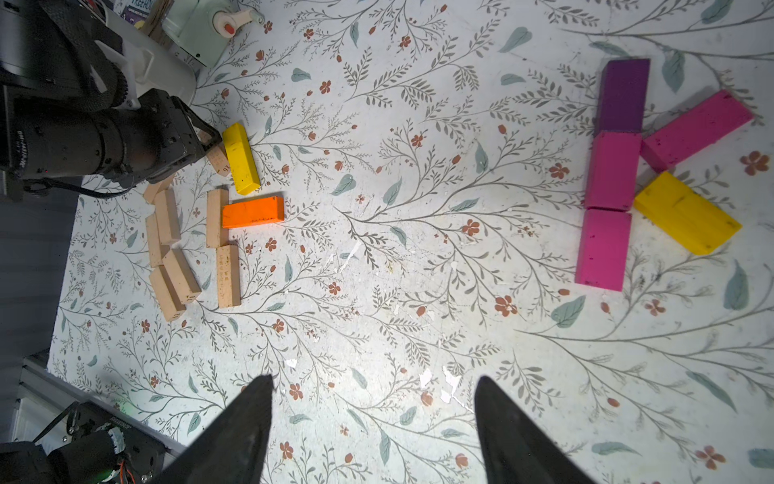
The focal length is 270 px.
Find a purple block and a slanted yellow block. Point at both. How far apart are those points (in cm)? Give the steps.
Purple block: at (623, 94), depth ~ 23.0 cm
Slanted yellow block: at (686, 211), depth ~ 21.0 cm
Offset in the image plane ~ 9.9 cm
Depth offset = 23.0 - 21.0 = 2.0 cm
Straight-line distance = sqrt(offset in the image plane**2 + depth offset**2) = sqrt(9.9**2 + 2.0**2) = 10.1 cm
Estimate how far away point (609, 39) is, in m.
0.25
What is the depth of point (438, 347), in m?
0.27
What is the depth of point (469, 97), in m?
0.29
